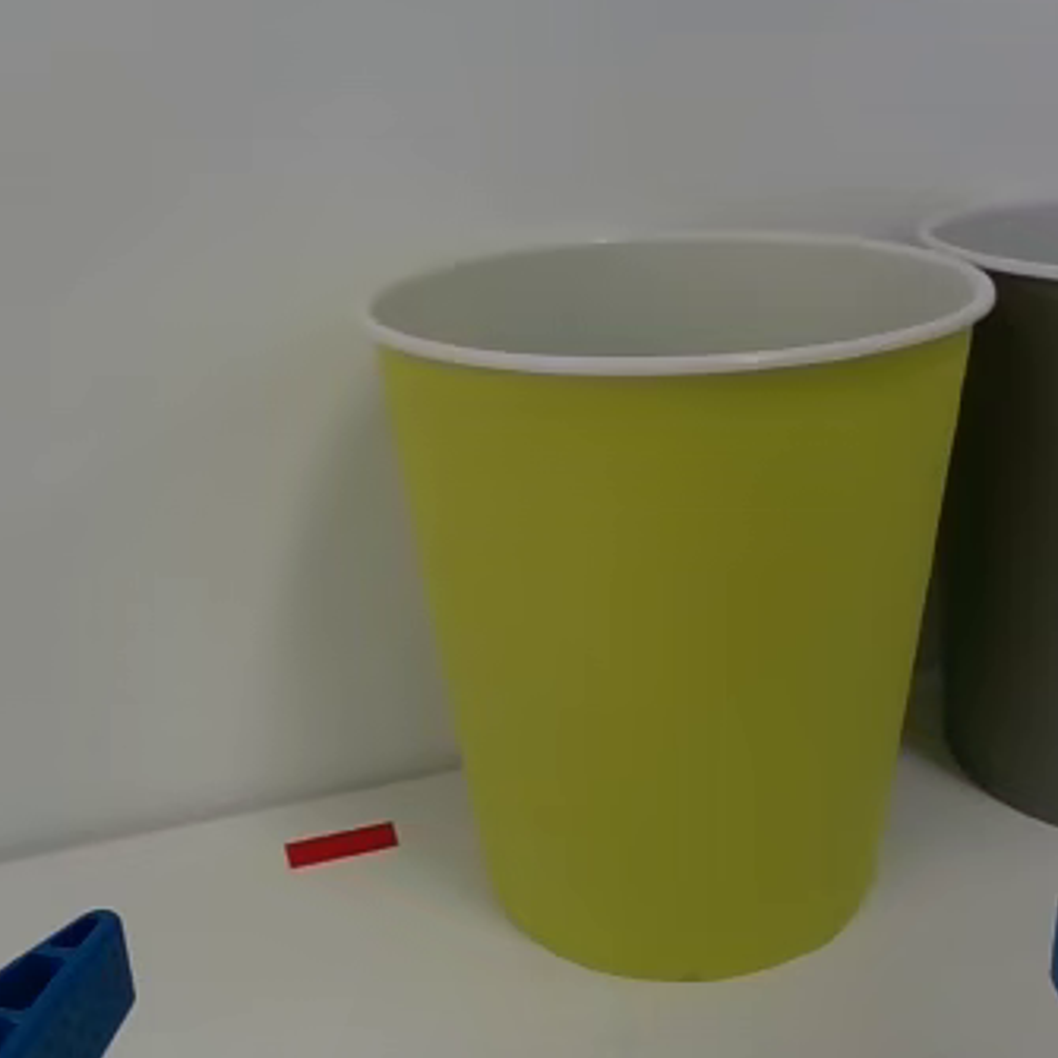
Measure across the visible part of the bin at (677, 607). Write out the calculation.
True size ~ 28.7 cm
Edges: (680, 241), (680, 980)
Size in the image = 980 - 241 = 739 px
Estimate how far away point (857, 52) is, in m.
0.51
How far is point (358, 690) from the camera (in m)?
0.55
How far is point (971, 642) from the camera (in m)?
0.52
